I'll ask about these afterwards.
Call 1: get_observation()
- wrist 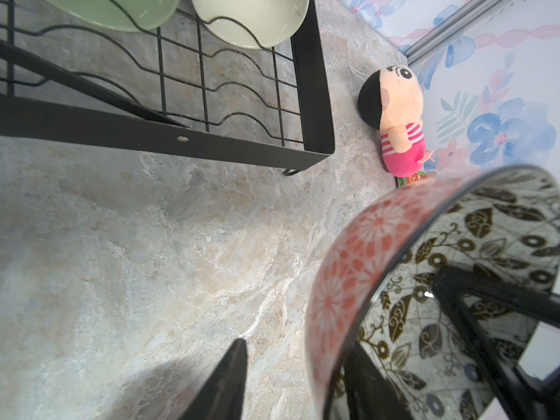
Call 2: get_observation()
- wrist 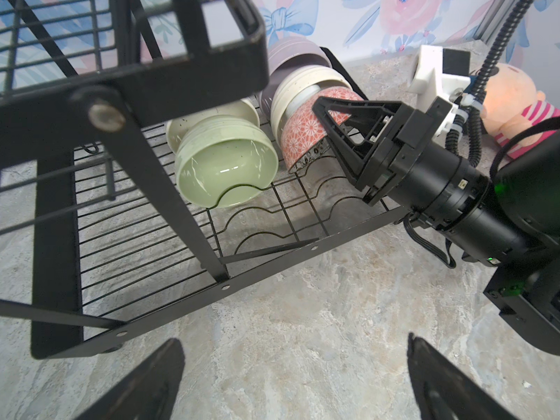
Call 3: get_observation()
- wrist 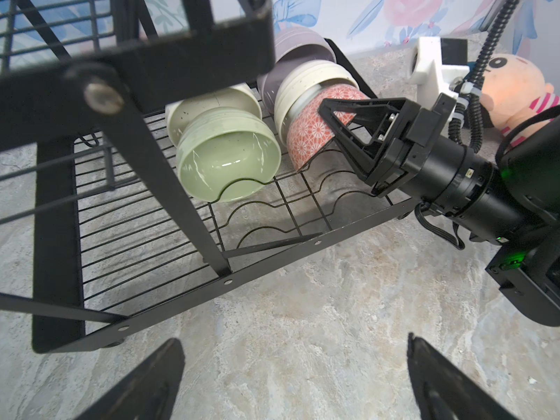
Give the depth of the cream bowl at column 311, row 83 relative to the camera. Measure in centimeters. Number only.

25.6

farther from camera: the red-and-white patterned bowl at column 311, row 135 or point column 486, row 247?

point column 486, row 247

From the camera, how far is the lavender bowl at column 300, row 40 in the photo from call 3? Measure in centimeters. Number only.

28.6

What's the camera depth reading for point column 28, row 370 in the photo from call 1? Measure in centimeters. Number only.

16.7

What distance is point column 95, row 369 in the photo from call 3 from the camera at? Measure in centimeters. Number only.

25.2

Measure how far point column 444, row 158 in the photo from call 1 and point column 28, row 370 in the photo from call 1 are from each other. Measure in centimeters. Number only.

72.5

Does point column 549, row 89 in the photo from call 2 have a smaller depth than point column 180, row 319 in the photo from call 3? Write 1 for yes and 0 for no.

0

